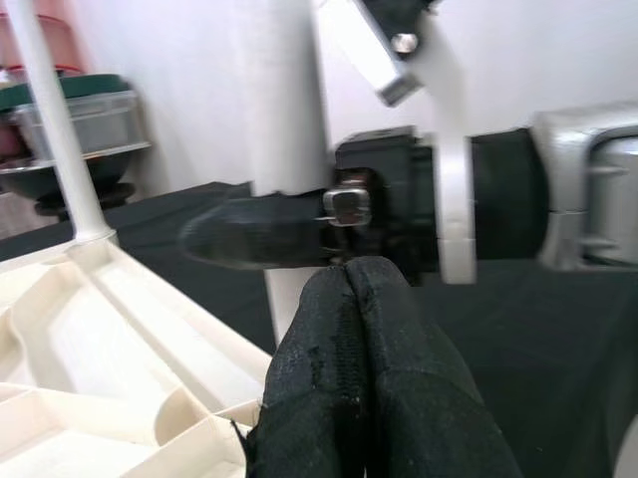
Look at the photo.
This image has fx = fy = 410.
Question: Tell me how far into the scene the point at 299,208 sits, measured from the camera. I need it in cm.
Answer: 15.0 centimetres.

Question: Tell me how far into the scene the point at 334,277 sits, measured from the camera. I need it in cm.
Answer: 8.5 centimetres.

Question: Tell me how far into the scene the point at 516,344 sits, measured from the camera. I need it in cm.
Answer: 31.8 centimetres.

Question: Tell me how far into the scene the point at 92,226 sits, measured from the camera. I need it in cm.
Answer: 53.2 centimetres.

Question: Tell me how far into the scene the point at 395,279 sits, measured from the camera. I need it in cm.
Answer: 8.2 centimetres.

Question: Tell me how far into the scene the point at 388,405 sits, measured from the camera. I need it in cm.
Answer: 6.0 centimetres.

